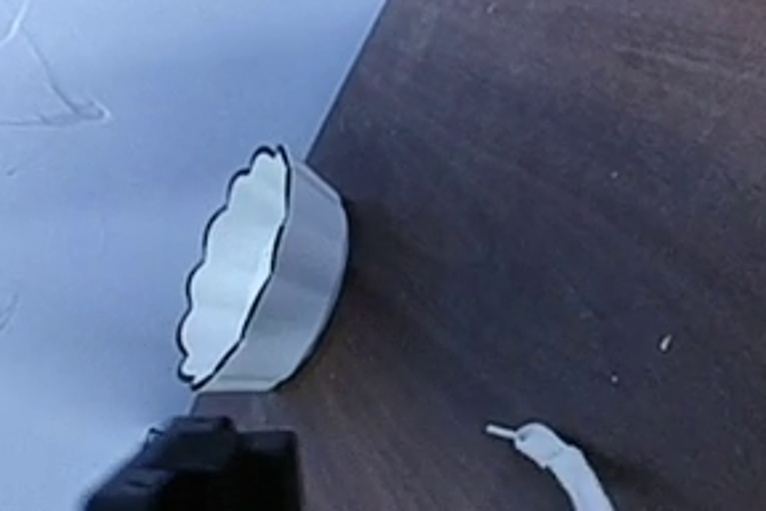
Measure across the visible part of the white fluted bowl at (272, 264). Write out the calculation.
Physical size ≈ 12.2 cm
Edge pixels: (227, 389), (305, 166)
Apparent size = √((305 - 227)² + (389 - 166)²) = 236 px
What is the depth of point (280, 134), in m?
0.615
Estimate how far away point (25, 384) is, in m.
0.613
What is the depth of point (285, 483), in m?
0.187
